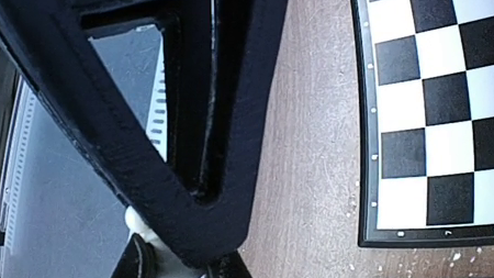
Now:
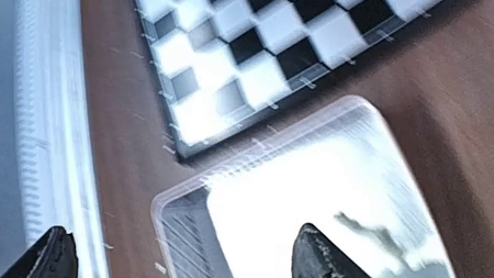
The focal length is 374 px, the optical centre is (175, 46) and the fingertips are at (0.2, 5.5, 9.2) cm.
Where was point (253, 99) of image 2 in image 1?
[476, 209]
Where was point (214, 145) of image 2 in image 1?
[407, 242]
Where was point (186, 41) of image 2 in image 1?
[417, 90]
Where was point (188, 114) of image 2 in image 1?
[392, 195]
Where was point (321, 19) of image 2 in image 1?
out of view
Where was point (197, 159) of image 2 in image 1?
[379, 247]
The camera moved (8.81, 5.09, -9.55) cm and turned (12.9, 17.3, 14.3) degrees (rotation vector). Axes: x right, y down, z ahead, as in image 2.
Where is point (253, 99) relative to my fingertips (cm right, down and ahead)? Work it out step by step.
In image 1: (476, 209)
Lens distortion: too large to triangulate
Estimated depth ≈ 27.5 cm
Right of the camera = (x - centre x) · depth / focal length = (253 - 175) · 27.5 / 374 = 5.7 cm
Down from the camera = (y - centre y) · depth / focal length = (99 - 46) · 27.5 / 374 = 3.9 cm
From the fingertips = (right, down, depth) - fingertips = (5.7, 3.9, 27.5) - (0.2, 5.5, 9.2) = (5.5, -1.6, 18.3) cm
Is that point where the fingertips would close? no
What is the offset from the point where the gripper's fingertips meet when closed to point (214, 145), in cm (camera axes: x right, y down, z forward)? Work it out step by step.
In image 1: (407, 242)
Lens distortion: too large to triangulate
Estimated depth ≈ 28.4 cm
Right of the camera ≈ 3.0 cm
Down from the camera ≈ 7.7 cm
From the fingertips = (right, down, depth) - fingertips = (3.0, 7.7, 28.4) - (0.2, 5.5, 9.2) = (2.8, 2.2, 19.2) cm
Is that point where the fingertips would close? no
